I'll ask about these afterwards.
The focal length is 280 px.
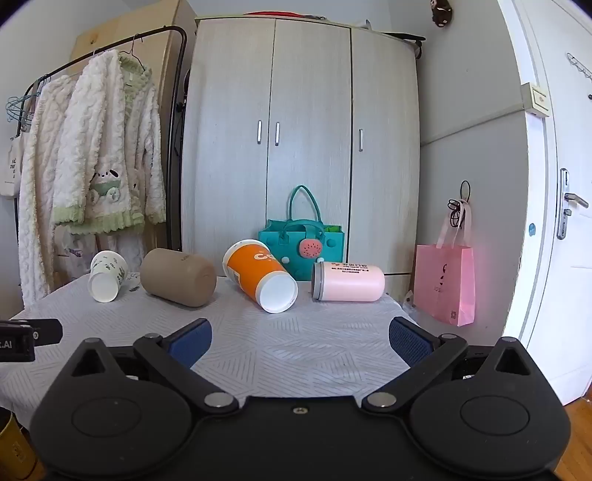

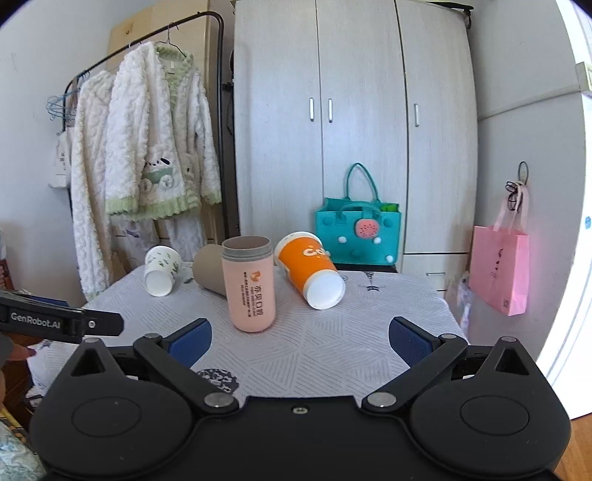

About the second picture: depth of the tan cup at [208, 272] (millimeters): 416
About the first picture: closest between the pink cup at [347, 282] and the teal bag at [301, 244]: pink cup
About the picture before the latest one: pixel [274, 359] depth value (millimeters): 272
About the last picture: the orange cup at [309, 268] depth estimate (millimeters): 401
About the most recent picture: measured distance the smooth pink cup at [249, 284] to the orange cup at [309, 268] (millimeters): 115
